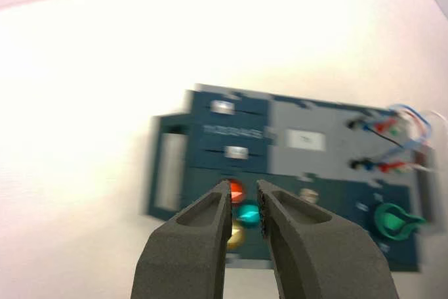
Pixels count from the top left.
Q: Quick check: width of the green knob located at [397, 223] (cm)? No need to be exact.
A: approx. 5 cm
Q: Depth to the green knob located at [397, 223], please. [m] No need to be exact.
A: approx. 0.34 m
